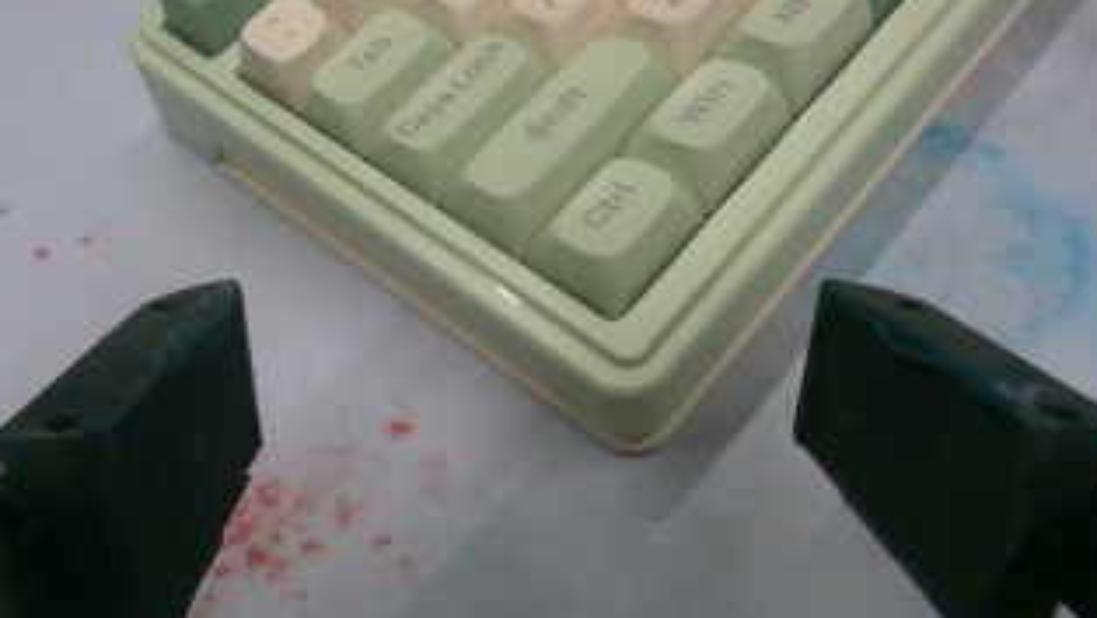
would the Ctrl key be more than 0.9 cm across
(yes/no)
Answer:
Yes
